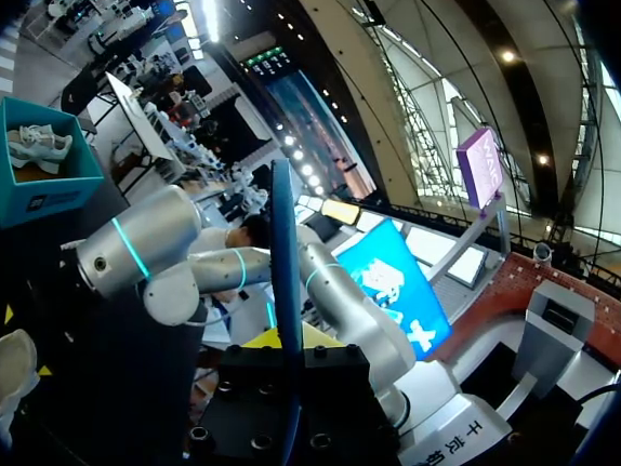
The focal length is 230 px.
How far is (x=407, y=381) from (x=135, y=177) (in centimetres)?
264.1

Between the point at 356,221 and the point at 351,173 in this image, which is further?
the point at 351,173

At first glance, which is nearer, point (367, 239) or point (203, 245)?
point (203, 245)

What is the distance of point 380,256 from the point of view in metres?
1.356

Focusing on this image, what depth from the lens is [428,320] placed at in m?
1.333

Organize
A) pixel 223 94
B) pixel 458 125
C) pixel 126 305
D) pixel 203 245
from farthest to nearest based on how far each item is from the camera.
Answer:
pixel 223 94, pixel 458 125, pixel 203 245, pixel 126 305

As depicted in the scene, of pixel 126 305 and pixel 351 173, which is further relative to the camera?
pixel 351 173

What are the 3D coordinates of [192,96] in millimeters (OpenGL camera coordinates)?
(-2970, 3527, -4531)

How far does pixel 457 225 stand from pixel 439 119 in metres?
3.016

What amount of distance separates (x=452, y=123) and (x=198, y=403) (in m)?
6.987

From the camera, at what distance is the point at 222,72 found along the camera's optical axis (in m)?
5.286

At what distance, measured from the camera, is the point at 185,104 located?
14.221 ft

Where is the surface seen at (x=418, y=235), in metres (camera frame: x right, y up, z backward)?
(1.767, -0.032, -3.468)

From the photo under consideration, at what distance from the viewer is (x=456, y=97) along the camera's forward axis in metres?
4.008

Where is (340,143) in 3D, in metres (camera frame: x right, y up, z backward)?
(0.910, 2.673, -6.438)

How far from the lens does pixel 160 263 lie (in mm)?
252

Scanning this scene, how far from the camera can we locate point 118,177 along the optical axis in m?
1.830

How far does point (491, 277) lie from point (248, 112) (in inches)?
270.72

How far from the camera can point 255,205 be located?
338.1 centimetres

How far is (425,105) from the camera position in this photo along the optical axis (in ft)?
15.901

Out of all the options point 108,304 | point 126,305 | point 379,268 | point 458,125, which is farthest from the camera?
point 458,125

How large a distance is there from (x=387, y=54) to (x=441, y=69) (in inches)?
63.43

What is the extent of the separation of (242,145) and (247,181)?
3141mm
